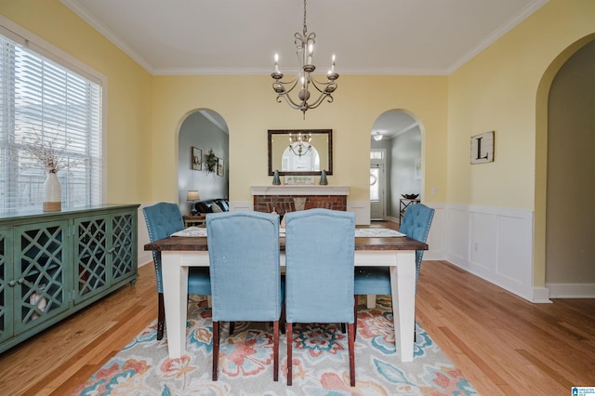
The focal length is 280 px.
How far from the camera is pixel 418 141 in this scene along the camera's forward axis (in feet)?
24.7

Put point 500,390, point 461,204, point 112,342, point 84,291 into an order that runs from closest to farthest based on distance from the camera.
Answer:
point 500,390 → point 112,342 → point 84,291 → point 461,204

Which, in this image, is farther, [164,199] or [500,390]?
[164,199]

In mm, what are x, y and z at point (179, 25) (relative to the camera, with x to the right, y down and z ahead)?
(-1293, -1897, 3086)

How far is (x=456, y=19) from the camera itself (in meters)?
3.00

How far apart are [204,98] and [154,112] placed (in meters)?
0.79

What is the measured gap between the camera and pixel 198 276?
1979mm

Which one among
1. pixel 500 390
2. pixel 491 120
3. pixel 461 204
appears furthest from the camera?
pixel 461 204

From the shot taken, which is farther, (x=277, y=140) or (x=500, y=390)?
(x=277, y=140)

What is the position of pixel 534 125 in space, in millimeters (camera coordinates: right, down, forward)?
(2319, -715, 2750)

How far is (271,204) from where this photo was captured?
4227 millimetres

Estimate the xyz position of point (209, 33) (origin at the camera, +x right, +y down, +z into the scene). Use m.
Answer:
(-1.01, -1.90, 3.22)

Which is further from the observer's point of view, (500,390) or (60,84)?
(60,84)

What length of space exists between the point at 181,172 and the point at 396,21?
4.21 metres

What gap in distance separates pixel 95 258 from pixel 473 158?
14.3 ft

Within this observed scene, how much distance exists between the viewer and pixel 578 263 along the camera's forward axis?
111 inches

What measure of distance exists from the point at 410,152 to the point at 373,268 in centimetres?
661

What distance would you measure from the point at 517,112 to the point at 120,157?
4.61 meters

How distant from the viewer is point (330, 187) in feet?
13.6

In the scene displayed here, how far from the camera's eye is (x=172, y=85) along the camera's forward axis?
4.27 metres

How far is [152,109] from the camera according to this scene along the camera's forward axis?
426 centimetres

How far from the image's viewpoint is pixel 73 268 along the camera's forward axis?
2.27 metres

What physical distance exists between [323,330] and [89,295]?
2.04m
